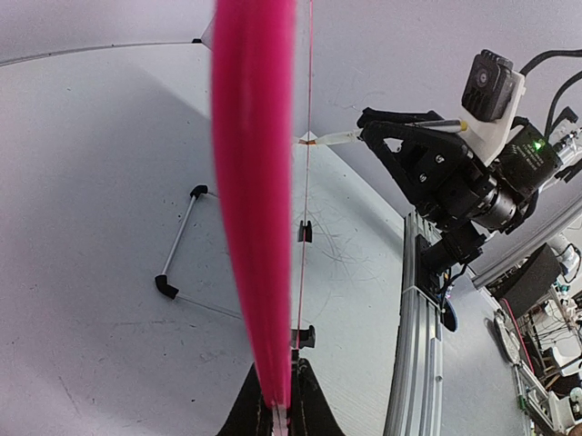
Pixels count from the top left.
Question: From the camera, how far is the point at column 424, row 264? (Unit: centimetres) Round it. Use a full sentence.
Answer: Relative to the camera, the point at column 424, row 264 sits at a depth of 60 cm.

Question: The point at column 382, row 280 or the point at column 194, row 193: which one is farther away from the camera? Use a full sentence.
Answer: Between the point at column 194, row 193 and the point at column 382, row 280, the one that lies farther from the camera is the point at column 382, row 280.

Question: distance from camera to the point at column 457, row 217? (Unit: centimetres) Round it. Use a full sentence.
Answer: Looking through the camera, the point at column 457, row 217 is about 22 cm away.

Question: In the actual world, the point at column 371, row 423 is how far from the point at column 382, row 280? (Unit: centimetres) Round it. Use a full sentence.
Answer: The 3D distance between the point at column 371, row 423 and the point at column 382, row 280 comes to 26 cm.

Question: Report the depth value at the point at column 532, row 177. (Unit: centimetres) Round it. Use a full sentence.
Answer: From the viewpoint of this photo, the point at column 532, row 177 is 23 cm away.

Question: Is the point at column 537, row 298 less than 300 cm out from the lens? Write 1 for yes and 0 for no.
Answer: 1

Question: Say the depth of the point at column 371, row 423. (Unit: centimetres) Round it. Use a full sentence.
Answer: The distance between the lens and the point at column 371, row 423 is 30 cm.

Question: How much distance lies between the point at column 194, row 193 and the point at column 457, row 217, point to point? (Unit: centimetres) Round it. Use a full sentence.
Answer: The distance separating the point at column 194, row 193 and the point at column 457, row 217 is roughly 29 cm.

